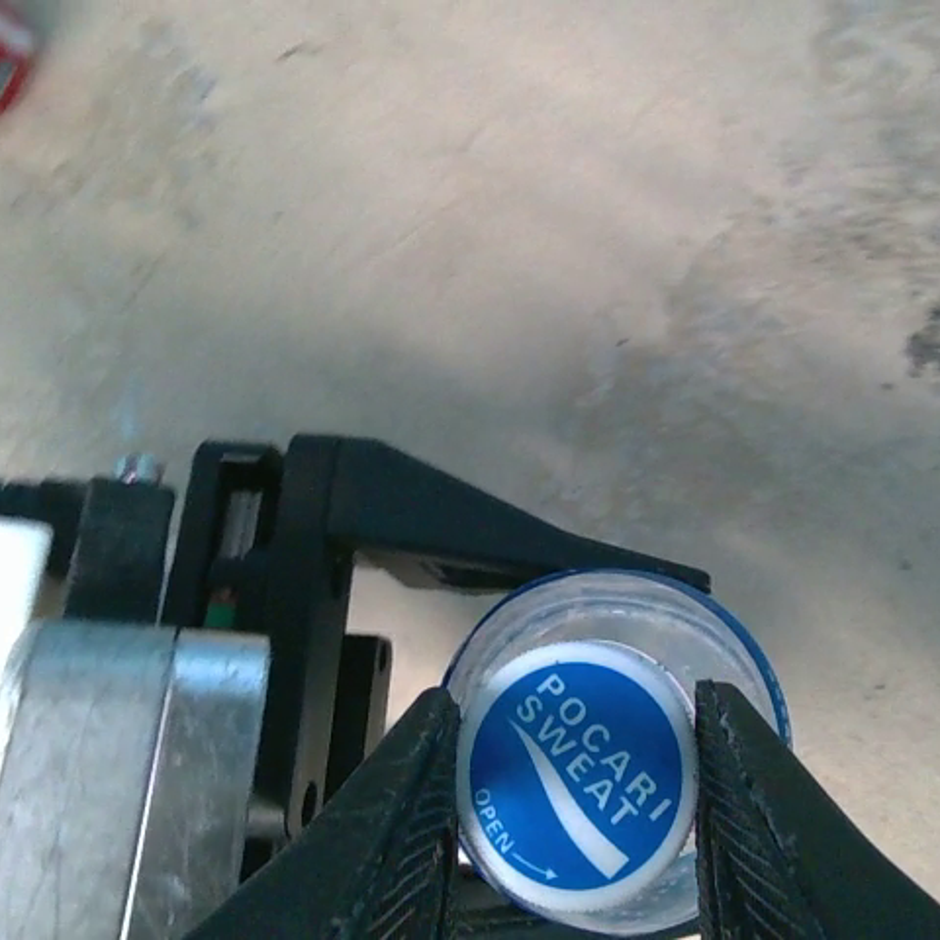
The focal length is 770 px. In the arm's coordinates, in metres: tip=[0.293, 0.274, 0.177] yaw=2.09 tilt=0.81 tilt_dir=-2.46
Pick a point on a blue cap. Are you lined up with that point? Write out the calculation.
Blue cap: at (572, 794)
Spot straight below the gripper: (580, 727)
Gap right in the image ≈ 0.000 m
Gap up in the image ≈ -0.007 m
Image right, in the arm's axes = (cos(yaw), sin(yaw)) = (cos(2.09), sin(2.09)) = (-0.496, 0.868)
Image up, in the arm's axes = (-sin(yaw), cos(yaw)) = (-0.868, -0.496)
Move = gap right × image right + gap up × image up = 0.000 × (-0.496, 0.868) + (-0.007) × (-0.868, -0.496) = (0.006, 0.003) m
Target = tip + move = (0.293, 0.274) + (0.006, 0.003) = (0.299, 0.277) m
Distance to move = √(0.006² + 0.003²) = 0.007 m
Lined up (within 0.02 m)? 0.007 < 0.02, so yes
